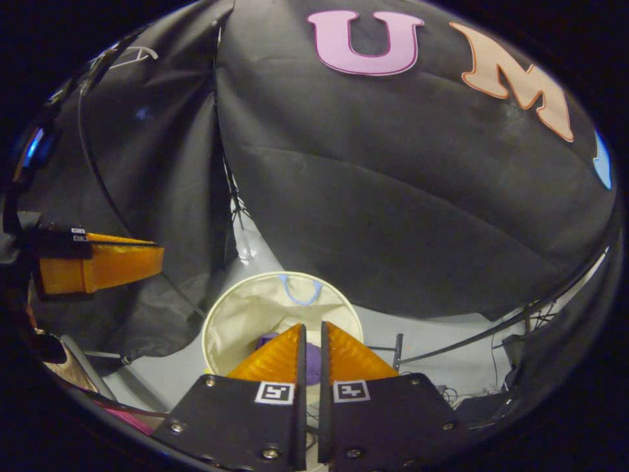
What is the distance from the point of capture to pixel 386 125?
0.395 m

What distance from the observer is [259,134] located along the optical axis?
1.782 ft

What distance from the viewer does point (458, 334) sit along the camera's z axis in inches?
29.72

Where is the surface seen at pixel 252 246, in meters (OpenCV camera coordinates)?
(-0.291, 0.053, 0.954)

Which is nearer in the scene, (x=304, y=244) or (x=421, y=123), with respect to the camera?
(x=421, y=123)

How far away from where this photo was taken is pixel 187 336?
0.844 m

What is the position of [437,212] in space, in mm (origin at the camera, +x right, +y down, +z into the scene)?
(303, -69, 451)

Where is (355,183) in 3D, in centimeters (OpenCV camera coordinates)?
(10.6, -15.2, 51.8)

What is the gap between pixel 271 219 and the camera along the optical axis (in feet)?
2.441

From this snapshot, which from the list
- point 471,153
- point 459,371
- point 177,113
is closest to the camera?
point 471,153

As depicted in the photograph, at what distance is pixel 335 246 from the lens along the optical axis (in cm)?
67.8

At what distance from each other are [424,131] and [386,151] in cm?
11.1

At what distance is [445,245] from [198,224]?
2.576 feet

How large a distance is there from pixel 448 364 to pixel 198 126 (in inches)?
57.21

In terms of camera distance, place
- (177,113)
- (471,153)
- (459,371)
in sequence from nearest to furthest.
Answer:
(471,153)
(177,113)
(459,371)

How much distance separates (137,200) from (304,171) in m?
0.522

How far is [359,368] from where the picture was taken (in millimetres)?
79

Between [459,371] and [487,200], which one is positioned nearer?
[487,200]

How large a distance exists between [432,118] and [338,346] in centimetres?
48.9

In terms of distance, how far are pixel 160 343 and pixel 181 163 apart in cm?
93.7

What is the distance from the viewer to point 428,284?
0.598 metres

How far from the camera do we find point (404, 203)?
48.4 centimetres
